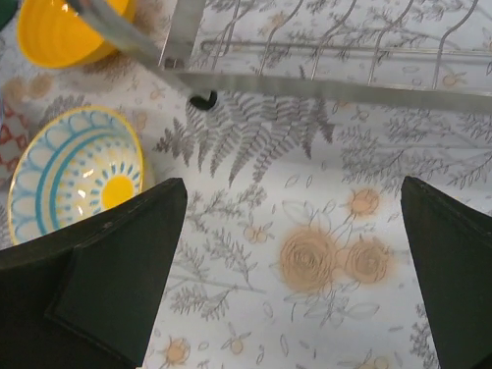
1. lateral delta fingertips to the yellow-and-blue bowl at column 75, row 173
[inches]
7.3 in left
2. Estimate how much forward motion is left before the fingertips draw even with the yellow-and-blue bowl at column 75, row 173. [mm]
103 mm
